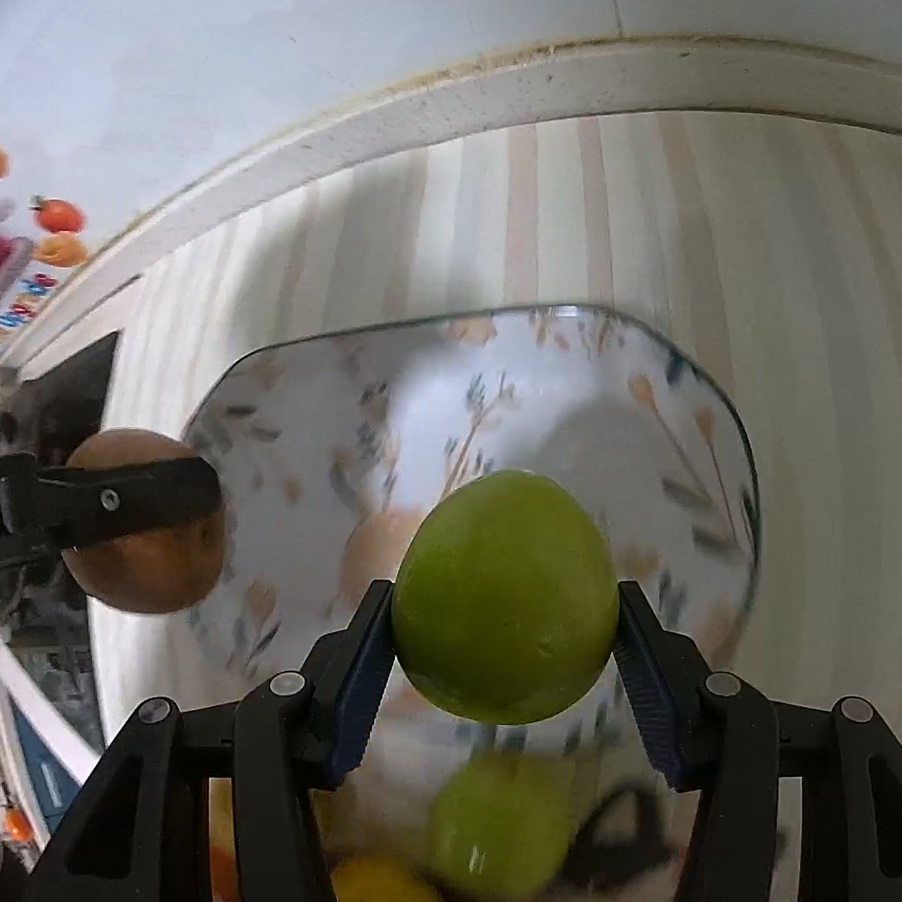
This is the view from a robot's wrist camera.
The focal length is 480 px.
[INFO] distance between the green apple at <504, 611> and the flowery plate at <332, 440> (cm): 15
